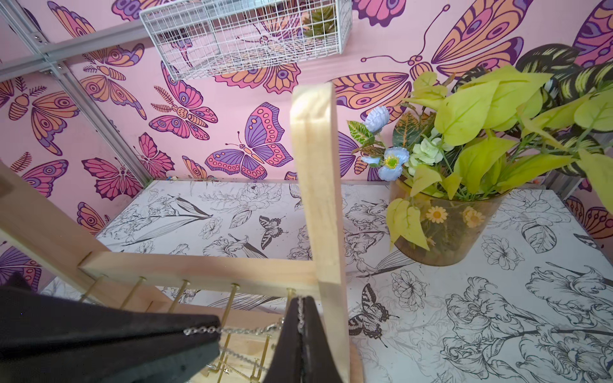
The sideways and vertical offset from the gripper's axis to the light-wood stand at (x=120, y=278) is 0.15 m left and 0.05 m down.
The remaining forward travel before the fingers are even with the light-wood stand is 0.06 m.
